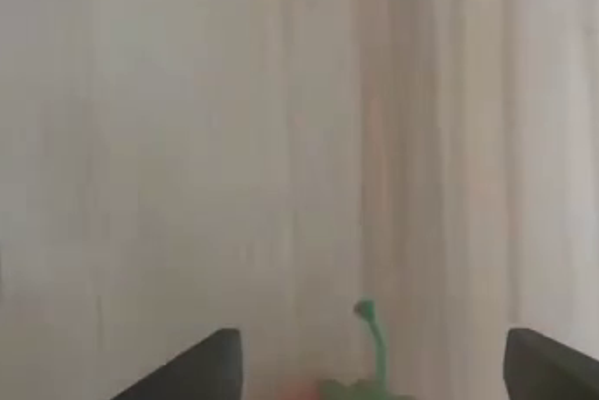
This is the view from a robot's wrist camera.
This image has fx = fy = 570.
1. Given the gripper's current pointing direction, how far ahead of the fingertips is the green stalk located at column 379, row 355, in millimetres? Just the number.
45
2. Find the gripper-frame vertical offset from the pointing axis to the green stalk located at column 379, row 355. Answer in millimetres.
down: 30
